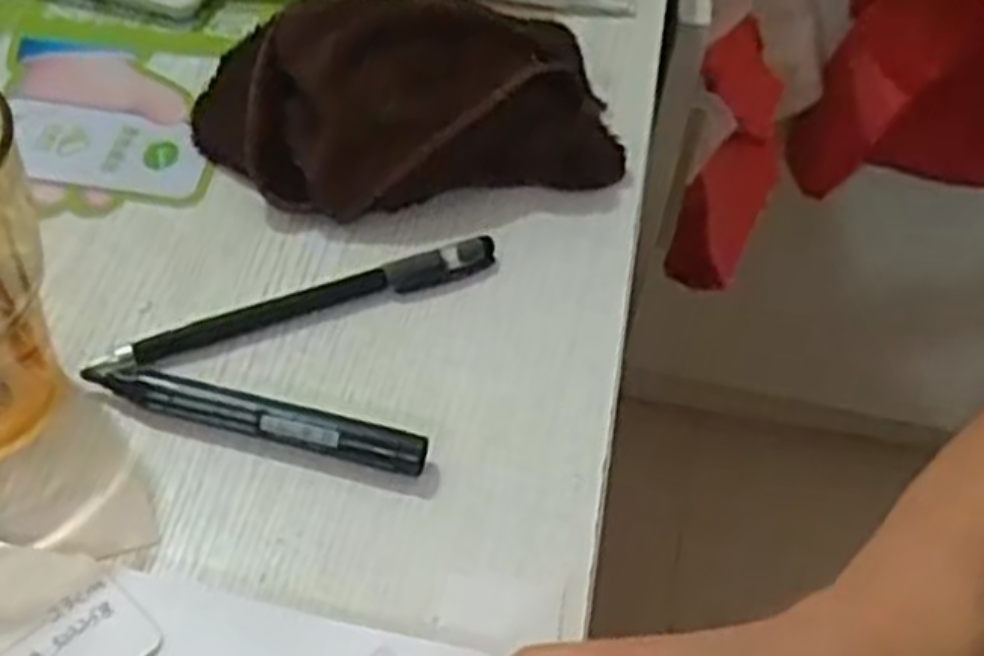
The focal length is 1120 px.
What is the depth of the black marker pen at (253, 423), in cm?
36.9
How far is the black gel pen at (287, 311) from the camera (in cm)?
40.8
